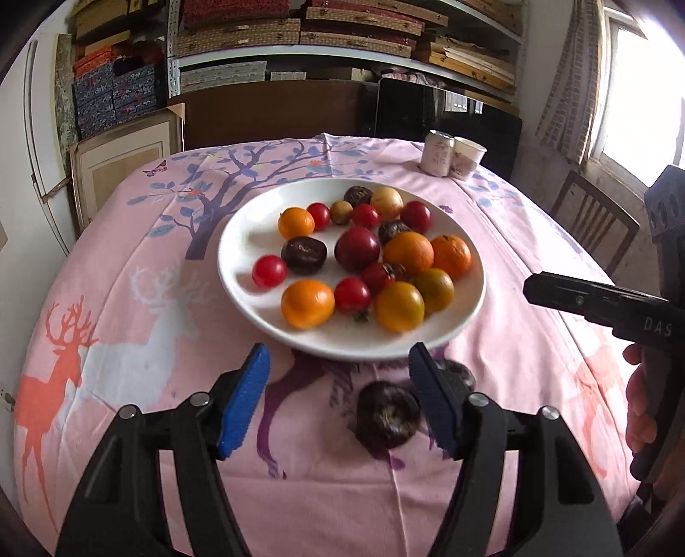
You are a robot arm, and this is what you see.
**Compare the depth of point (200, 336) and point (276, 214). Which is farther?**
point (276, 214)

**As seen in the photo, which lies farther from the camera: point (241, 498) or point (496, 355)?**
point (496, 355)

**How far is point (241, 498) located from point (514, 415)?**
15.3 cm

